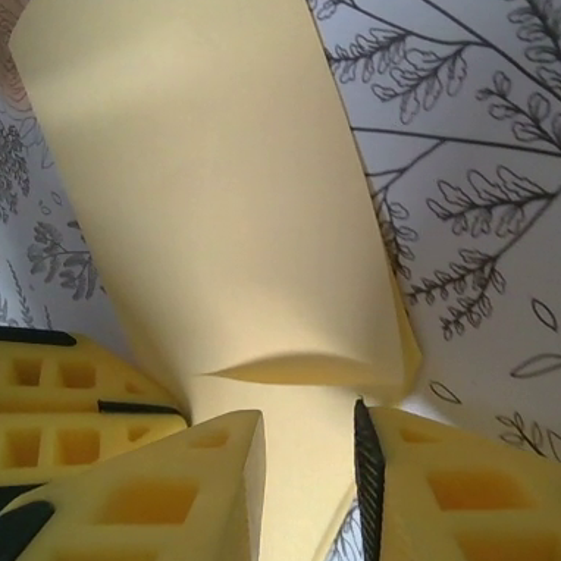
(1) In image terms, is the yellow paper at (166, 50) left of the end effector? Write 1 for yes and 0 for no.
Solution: 1
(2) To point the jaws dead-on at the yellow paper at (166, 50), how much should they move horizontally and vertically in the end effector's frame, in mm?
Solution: 30 mm left, 52 mm up.
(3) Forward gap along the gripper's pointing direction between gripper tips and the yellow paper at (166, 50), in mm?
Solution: Approx. 55 mm.
